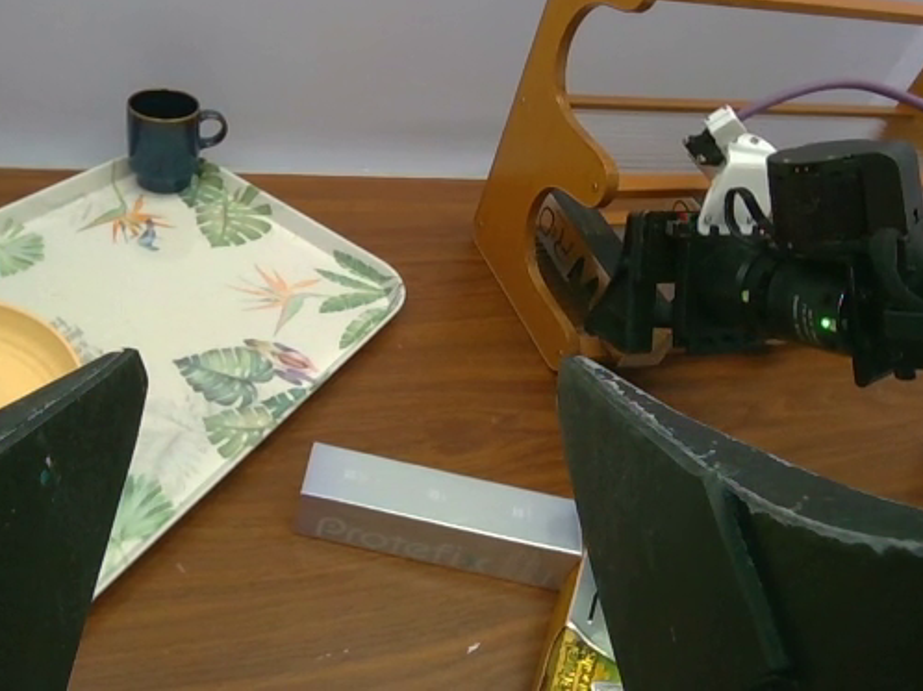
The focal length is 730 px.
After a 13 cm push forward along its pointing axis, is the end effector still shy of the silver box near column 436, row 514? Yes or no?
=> No.
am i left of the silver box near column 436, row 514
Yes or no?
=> Yes.
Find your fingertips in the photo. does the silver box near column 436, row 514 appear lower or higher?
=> Lower.
